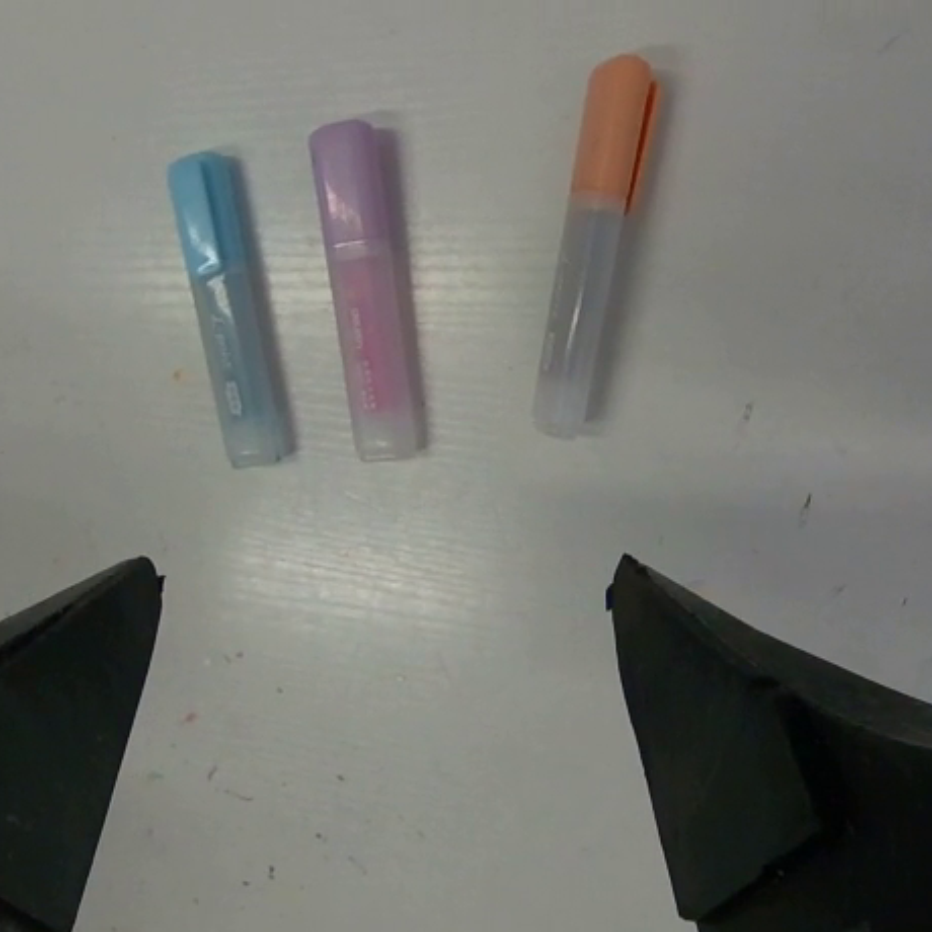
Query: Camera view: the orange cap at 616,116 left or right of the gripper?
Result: right
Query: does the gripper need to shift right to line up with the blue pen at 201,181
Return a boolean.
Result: false
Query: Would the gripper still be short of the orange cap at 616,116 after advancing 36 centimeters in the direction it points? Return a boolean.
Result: false
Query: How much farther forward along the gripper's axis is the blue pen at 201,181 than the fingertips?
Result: around 18.5 centimeters
